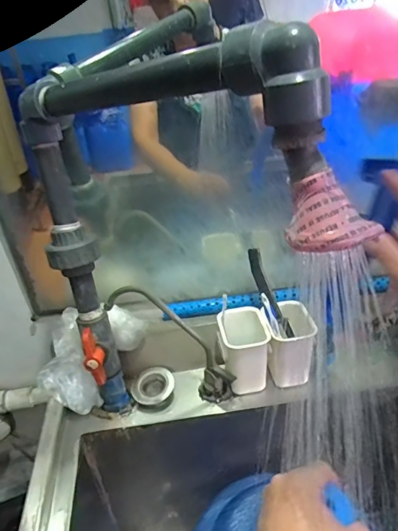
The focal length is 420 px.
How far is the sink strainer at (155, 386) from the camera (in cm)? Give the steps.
Edge pixels: (153, 367), (153, 411)
Physical size ≈ 7.2 cm
Size in the image = 411 - 367 = 44 px
Distance from the camera = focal length × physical size / size in the image = 420 × 7.2 / 44 = 68.7 cm
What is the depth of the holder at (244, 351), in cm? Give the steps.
Edge pixels: (238, 307), (256, 392)
Physical size ≈ 13.7 cm
Size in the image = √((256 - 238)² + (392 - 307)²) = 87 px
Distance from the camera = focal length × physical size / size in the image = 420 × 13.7 / 87 = 66.1 cm
